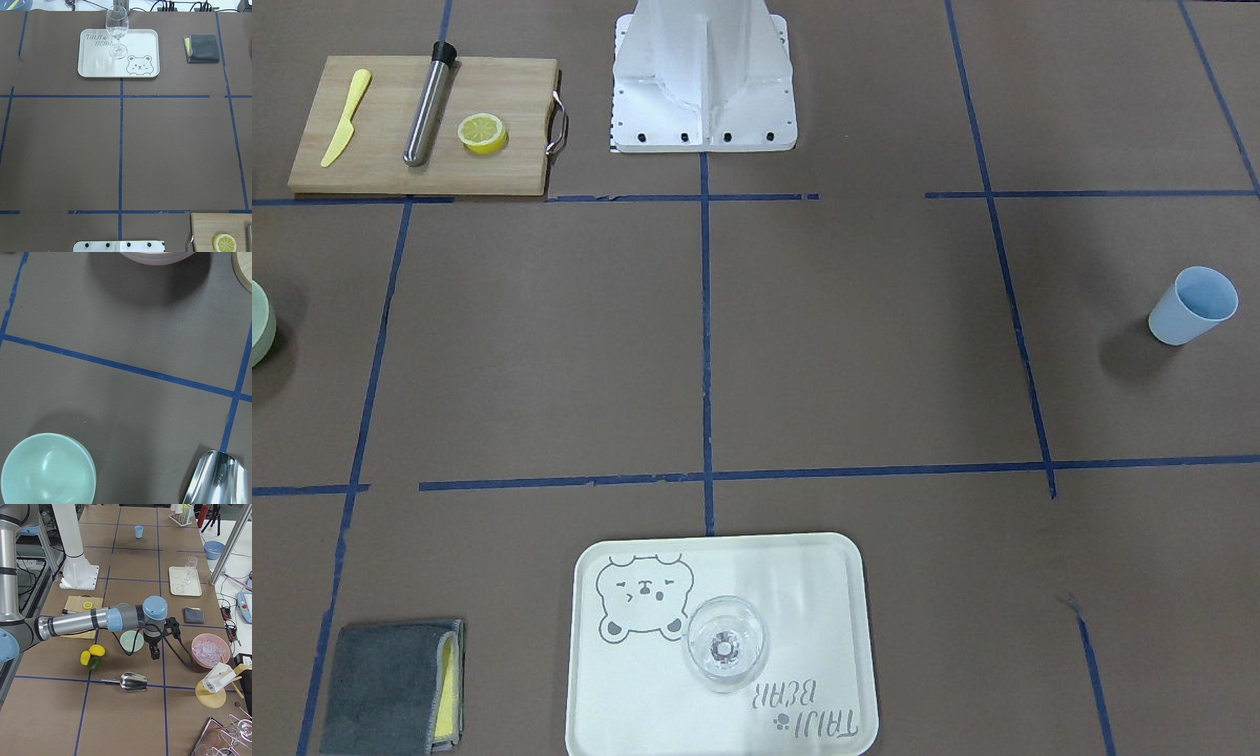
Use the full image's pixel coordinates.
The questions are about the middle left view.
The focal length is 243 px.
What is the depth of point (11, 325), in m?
0.41
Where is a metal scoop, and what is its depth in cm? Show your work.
Pixel: (217, 482)
Edge pixels: (192, 477), (247, 477)
Span in pixels = 247 − 192 = 55 px
Real span ≈ 8.1 cm
Depth = focal length × real span ÷ span in pixels = 243 × 8.1 ÷ 55 = 35.8 cm
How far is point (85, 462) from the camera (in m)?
0.38
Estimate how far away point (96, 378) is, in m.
0.40
